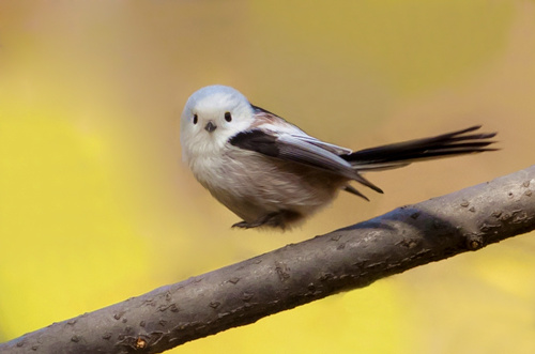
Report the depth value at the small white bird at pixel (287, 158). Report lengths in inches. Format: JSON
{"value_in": 13.7}
